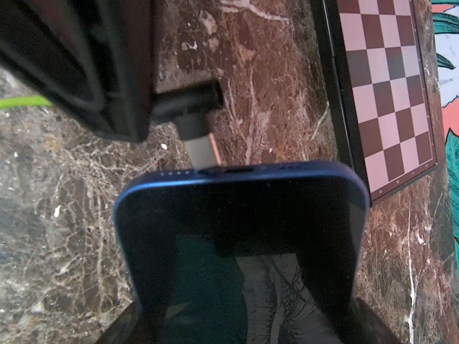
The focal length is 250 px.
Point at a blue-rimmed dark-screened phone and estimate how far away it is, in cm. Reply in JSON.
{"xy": [240, 242], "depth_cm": 7.1}
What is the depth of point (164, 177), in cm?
6.5
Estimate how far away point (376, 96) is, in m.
0.254
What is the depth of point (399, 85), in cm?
27.5
